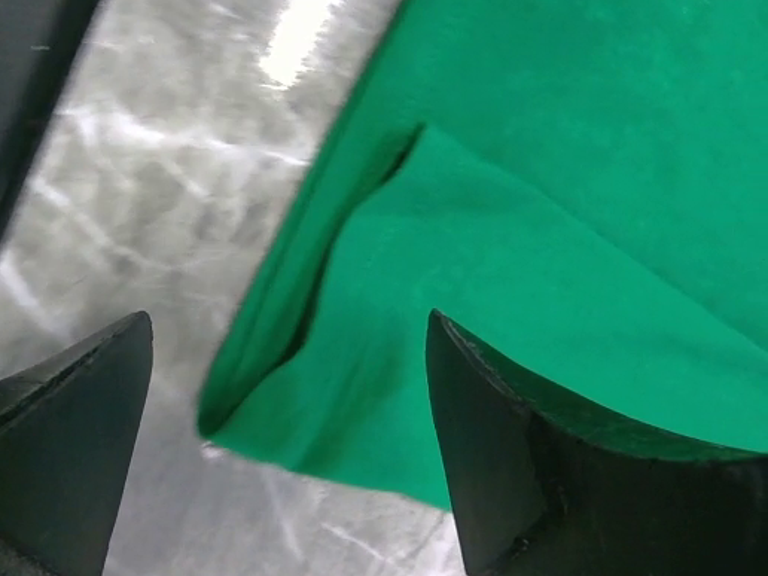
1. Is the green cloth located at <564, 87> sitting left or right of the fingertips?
Right
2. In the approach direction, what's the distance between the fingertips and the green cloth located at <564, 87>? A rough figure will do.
7 centimeters
